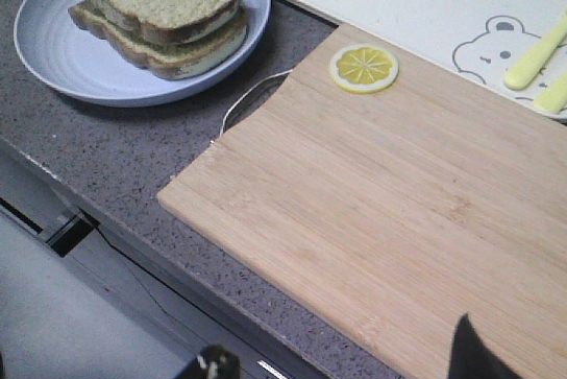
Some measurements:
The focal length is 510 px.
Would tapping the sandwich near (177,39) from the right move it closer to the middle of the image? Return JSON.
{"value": "no"}
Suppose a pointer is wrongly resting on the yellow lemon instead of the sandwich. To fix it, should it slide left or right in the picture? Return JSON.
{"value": "left"}
